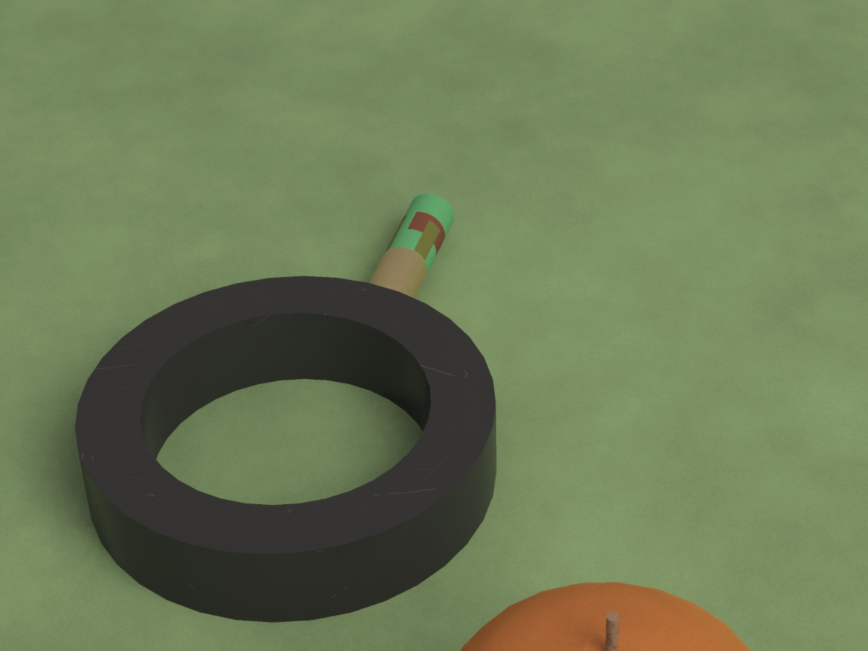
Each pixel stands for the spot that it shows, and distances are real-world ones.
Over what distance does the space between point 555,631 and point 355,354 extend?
0.570ft

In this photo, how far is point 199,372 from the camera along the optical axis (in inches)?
21.28

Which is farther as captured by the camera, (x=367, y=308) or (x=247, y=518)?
(x=367, y=308)

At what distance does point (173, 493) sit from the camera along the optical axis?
1.596 feet

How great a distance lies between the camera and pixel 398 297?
1.789 feet

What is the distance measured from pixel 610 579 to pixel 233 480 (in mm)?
105

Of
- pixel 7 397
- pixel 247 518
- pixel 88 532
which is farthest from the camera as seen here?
pixel 7 397

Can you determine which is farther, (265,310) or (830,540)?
(265,310)

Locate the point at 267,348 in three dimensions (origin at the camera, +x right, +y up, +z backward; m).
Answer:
(-0.047, -0.006, -0.548)

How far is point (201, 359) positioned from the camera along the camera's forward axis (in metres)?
0.54

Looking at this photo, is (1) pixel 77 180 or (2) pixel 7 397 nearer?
(2) pixel 7 397

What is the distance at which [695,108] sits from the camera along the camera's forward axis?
2.169 feet

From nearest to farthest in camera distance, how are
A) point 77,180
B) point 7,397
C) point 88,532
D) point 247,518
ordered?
1. point 247,518
2. point 88,532
3. point 7,397
4. point 77,180

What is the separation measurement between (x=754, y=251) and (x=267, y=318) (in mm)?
156

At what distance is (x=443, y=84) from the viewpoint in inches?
26.65

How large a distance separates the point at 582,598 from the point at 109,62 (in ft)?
1.20

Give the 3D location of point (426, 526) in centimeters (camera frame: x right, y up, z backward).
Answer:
(-0.2, -5.0, -48.3)

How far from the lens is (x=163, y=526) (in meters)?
0.48

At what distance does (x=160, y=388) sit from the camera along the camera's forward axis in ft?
1.73

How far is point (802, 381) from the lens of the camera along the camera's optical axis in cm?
55.0

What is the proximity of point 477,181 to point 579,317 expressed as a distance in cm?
7.7

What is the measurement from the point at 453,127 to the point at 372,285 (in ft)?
0.40

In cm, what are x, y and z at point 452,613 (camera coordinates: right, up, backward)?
(0.5, -7.1, -48.5)
